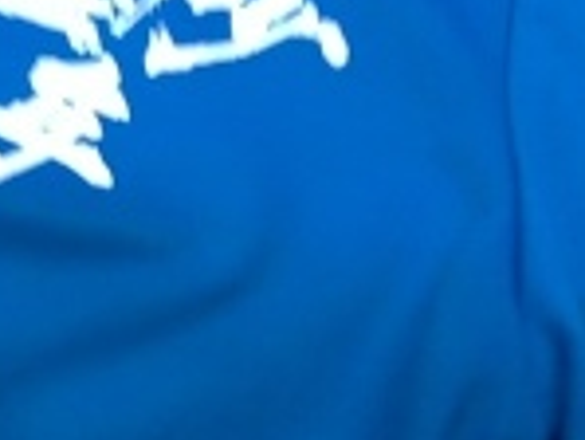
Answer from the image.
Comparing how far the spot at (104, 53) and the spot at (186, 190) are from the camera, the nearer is the spot at (186, 190).
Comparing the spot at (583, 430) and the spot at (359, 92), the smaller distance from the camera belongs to the spot at (583, 430).
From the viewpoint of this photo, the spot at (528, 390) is ten centimetres away.
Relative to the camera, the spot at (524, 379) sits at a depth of ten centimetres.
